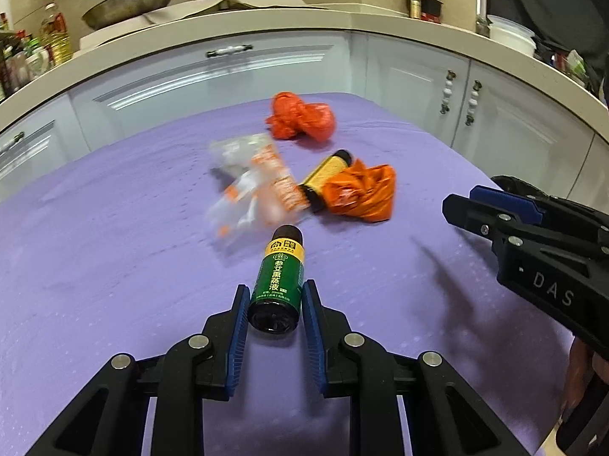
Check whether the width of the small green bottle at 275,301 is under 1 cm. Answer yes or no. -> No.
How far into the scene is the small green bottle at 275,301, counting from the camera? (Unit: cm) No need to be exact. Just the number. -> 11
